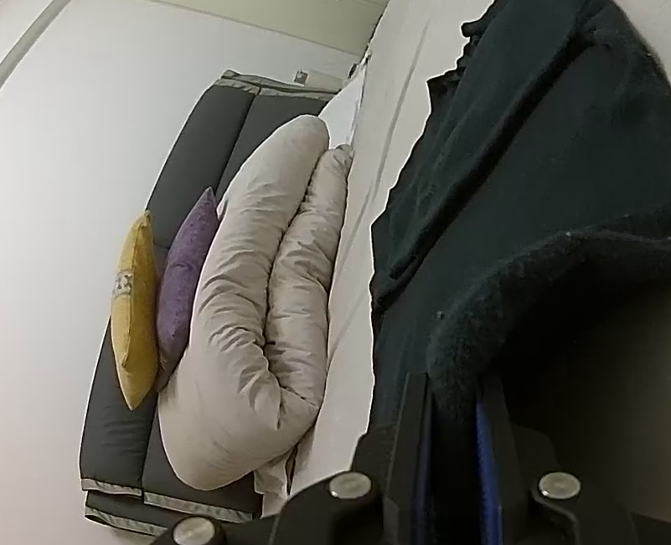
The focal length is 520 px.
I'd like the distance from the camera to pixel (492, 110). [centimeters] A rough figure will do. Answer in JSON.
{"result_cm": 37}
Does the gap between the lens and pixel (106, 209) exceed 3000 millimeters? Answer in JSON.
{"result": false}
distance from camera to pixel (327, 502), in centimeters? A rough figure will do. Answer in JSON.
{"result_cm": 8}
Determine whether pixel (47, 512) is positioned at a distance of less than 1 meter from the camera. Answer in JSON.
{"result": false}
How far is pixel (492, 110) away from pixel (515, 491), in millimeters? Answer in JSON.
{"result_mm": 347}
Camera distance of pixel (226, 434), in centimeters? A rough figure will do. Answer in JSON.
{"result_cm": 99}
